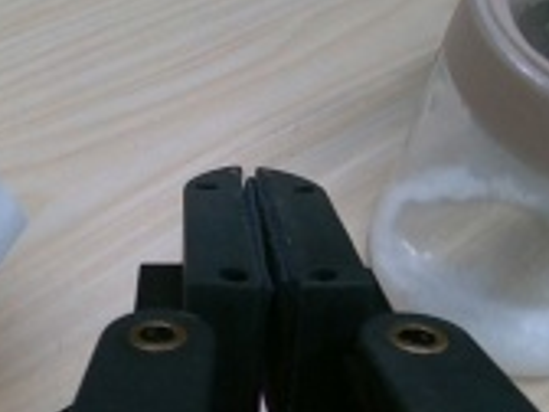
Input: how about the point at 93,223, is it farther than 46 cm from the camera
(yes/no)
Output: no
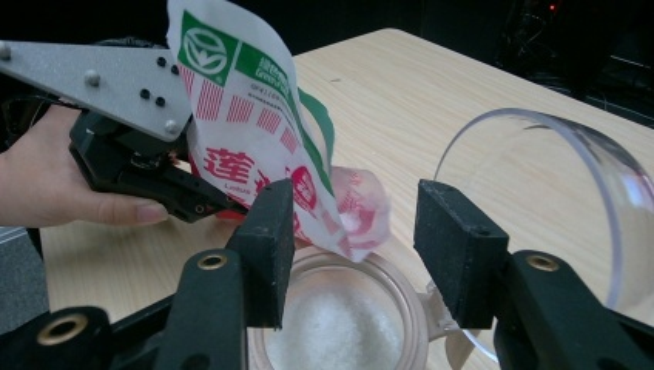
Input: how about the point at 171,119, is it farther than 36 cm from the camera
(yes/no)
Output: no
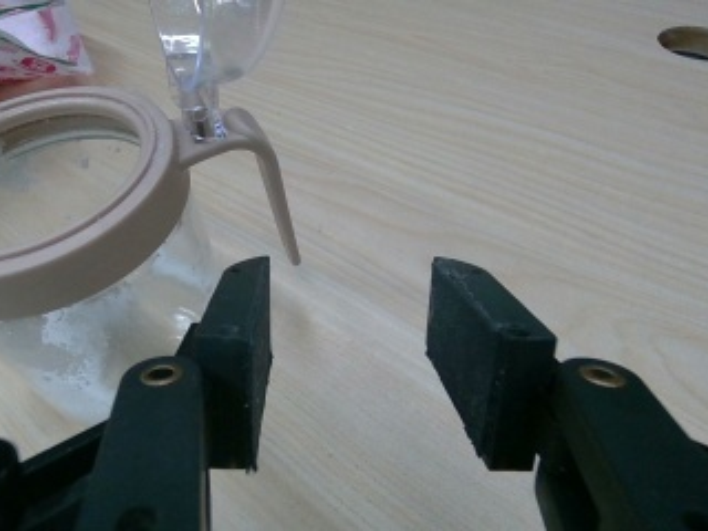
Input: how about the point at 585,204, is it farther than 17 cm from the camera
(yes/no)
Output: yes
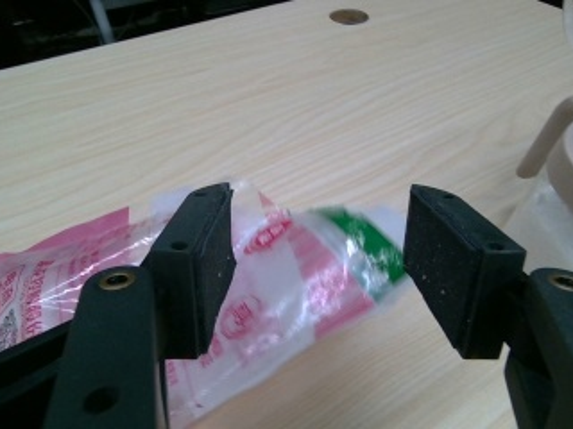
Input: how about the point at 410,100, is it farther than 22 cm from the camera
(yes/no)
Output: yes
